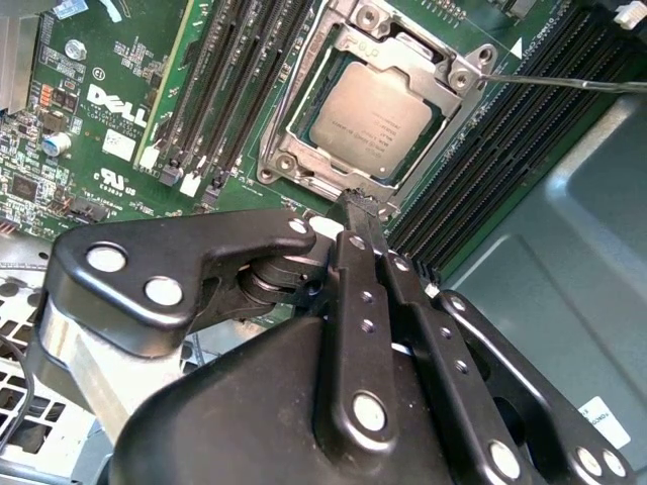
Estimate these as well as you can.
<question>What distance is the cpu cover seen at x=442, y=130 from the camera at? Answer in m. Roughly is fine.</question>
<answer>about 0.18 m</answer>
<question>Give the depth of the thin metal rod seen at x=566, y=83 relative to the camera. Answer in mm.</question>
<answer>about 127 mm</answer>
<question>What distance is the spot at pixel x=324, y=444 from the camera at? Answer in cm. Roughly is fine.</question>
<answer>about 6 cm</answer>
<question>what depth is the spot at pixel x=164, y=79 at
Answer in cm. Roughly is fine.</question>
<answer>about 14 cm</answer>
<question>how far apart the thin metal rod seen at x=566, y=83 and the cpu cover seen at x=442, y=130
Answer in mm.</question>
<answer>about 60 mm</answer>
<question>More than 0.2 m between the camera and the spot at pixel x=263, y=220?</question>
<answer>no</answer>
